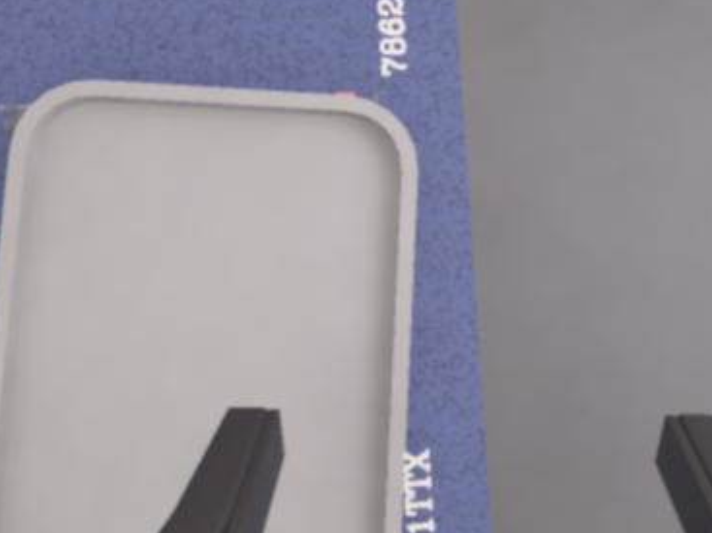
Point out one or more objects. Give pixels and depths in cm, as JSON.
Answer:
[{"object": "tray", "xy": [181, 322], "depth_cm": 25.6}]

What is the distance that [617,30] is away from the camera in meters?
0.256

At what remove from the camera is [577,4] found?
258 mm

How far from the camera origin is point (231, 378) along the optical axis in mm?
254

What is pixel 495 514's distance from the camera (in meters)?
0.249

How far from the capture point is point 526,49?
258 millimetres

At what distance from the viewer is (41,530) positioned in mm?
254

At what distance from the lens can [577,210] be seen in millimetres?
253

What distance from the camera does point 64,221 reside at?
0.852 ft
